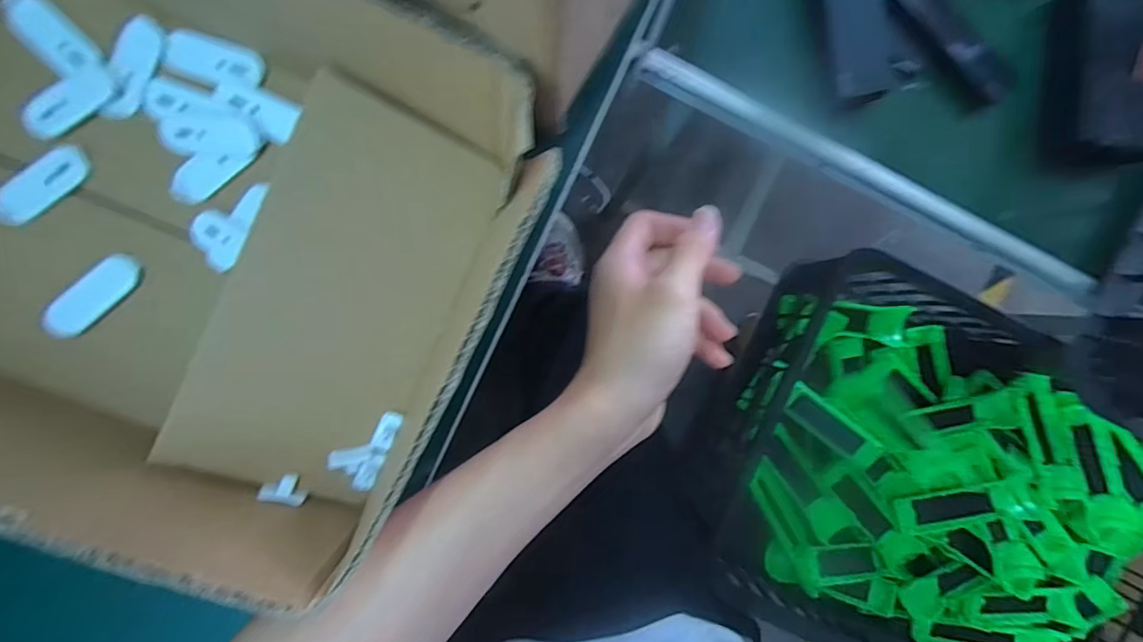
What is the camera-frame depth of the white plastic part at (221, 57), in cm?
25.0
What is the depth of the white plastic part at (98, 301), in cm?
25.3
